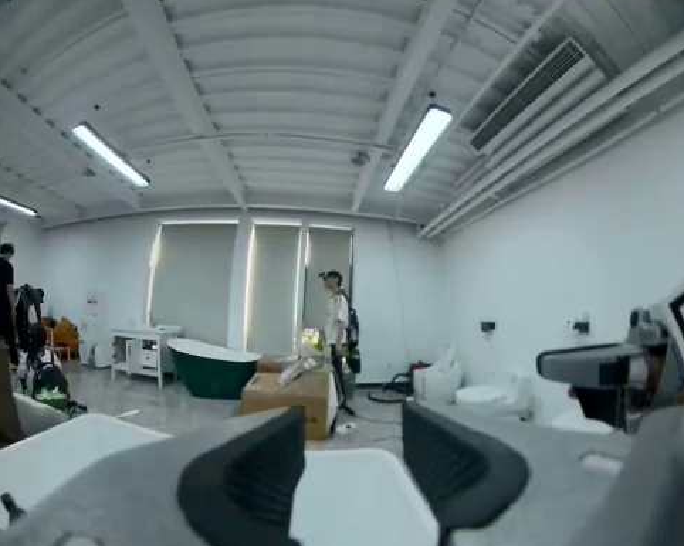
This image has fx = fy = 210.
Q1. How much farther than the point at (x=461, y=342) is the point at (x=314, y=229) from the camera? (Unit: meters)
A1. 0.68

Q2. Which sits closer to the camera, the point at (x=179, y=165) or the point at (x=202, y=246), in this frame?
A2. point at (x=179, y=165)

Q3. For this image, determine the depth of the point at (x=399, y=365). (Unit: meters)
A3. 3.13

Q4. distance camera the point at (x=209, y=403)
(Unit: meters)
A4. 2.03

Q5. what depth is the point at (x=395, y=411) at
(Unit: meters)
A5. 2.16

Q6. What is the Euclidean distance between the point at (x=399, y=365) and the point at (x=461, y=342)? (Unit: meters)
A6. 1.02

